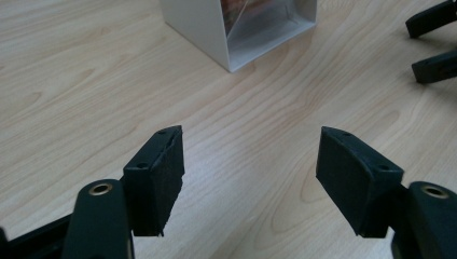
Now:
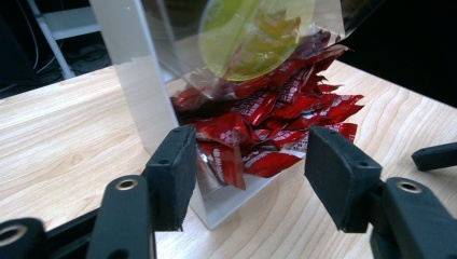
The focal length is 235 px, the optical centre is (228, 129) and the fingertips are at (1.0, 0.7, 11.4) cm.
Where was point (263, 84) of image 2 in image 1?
out of view
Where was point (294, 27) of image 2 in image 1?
out of view
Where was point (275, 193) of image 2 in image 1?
[285, 52]
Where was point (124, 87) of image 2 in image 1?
out of view
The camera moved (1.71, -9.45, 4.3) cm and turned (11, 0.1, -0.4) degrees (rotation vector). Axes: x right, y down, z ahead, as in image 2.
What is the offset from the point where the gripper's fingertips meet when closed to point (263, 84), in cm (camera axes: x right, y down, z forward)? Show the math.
In image 1: out of view, so can't triangulate
Depth ≈ 12.5 cm
Right of the camera = (x - centre x) · depth / focal length = (263 - 228) · 12.5 / 235 = 1.9 cm
Down from the camera = (y - centre y) · depth / focal length = (84 - 129) · 12.5 / 235 = -2.4 cm
From the fingertips = (right, down, depth) - fingertips = (1.9, -2.4, 12.5) - (1.0, 0.7, 11.4) = (0.9, -3.1, 1.1) cm
Between the fingers? no
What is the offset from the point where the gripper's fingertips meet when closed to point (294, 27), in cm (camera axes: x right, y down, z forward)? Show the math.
In image 1: out of view, so can't triangulate
Depth ≈ 10.3 cm
Right of the camera = (x - centre x) · depth / focal length = (294 - 228) · 10.3 / 235 = 2.9 cm
Down from the camera = (y - centre y) · depth / focal length = (27 - 129) · 10.3 / 235 = -4.5 cm
From the fingertips = (right, down, depth) - fingertips = (2.9, -4.5, 10.3) - (1.0, 0.7, 11.4) = (1.9, -5.2, -1.1) cm
Between the fingers? no
